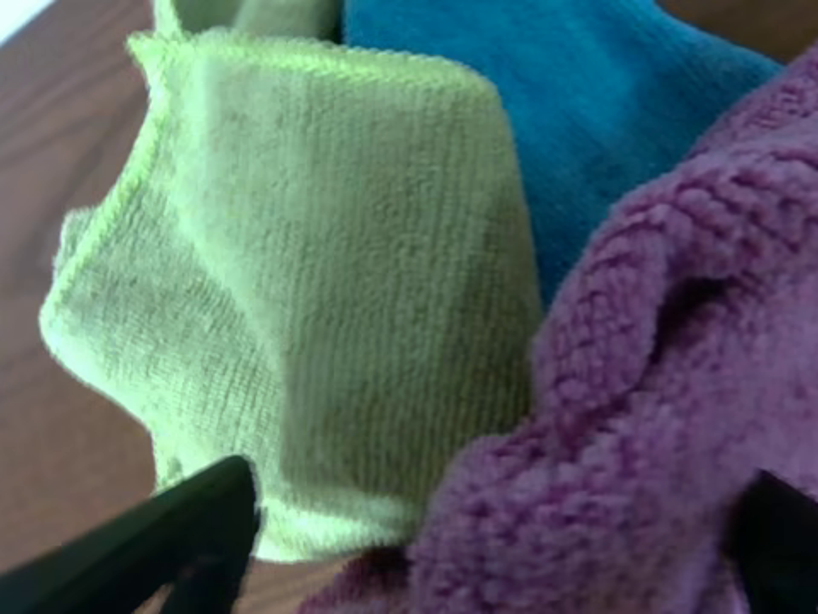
For the fingers to point straight at the purple cloth seen at (791, 333), how much horizontal and vertical travel is needed?
(A) 4.4 cm left; 3.4 cm up
(B) 4.4 cm right; 3.4 cm up
(C) 4.4 cm left; 3.4 cm down
(D) 4.4 cm right; 3.4 cm down
=> B
